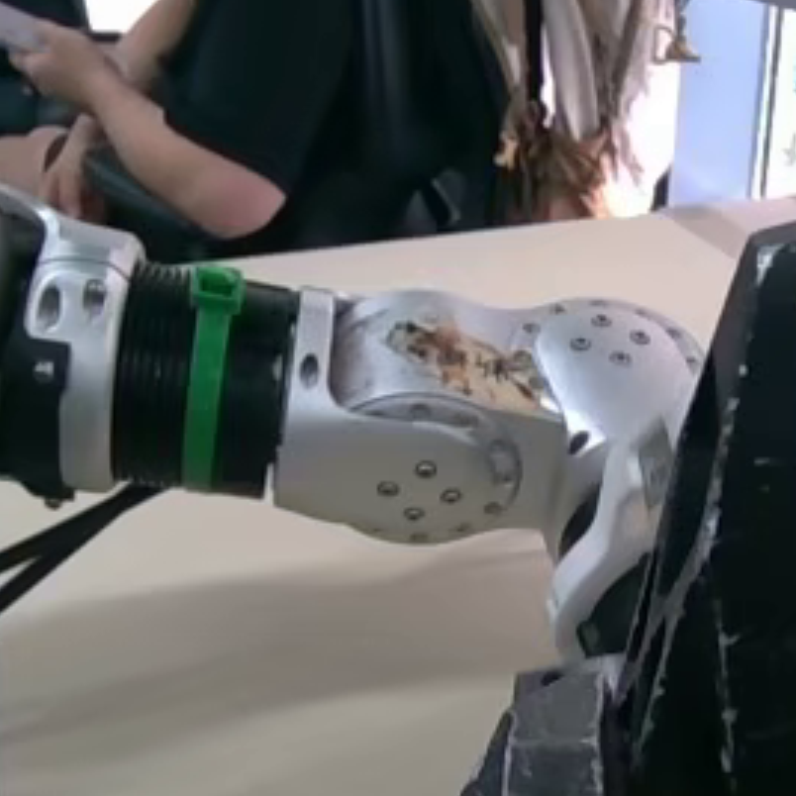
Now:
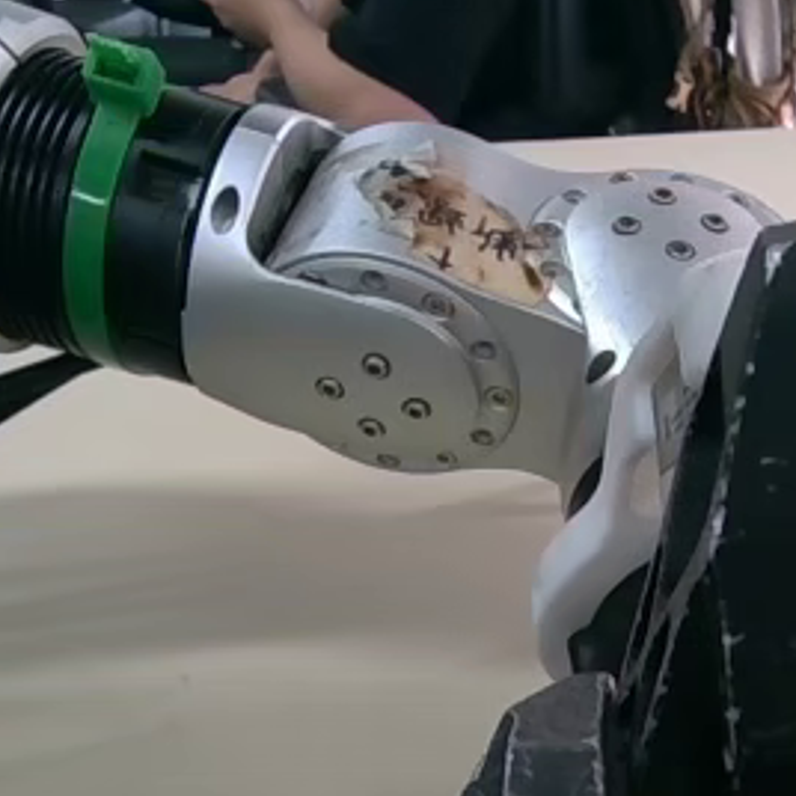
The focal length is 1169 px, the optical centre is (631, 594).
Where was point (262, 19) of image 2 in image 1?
[85, 91]
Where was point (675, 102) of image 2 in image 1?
[502, 159]
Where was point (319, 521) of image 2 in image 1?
[330, 625]
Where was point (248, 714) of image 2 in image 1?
out of view
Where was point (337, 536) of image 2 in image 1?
[351, 638]
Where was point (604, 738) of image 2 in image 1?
on the gripper
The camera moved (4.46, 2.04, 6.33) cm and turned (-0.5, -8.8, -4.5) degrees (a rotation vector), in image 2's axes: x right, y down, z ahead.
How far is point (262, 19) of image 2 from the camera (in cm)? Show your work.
In image 1: (85, 91)
Lens distortion: too large to triangulate
Depth ≈ 116.4 cm
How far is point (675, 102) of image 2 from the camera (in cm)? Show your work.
In image 1: (502, 159)
Lens distortion: small
Without the rotation = (502, 159) rotated by (0.5, 8.8, 4.5) degrees = (717, 147)
Disparity in y = 147 − 102 = 45 px
Pixels from centre = 147 − 594 = -447 px
Depth = (focal length × move down − pixels from centre × move ahead) ÷ disparity = (1169 × 2.04 − (-447) × 6.33) ÷ 45 = (2384.76 − (-2829.51)) ÷ 45 = 5214.27 ÷ 45 = 115.9 cm
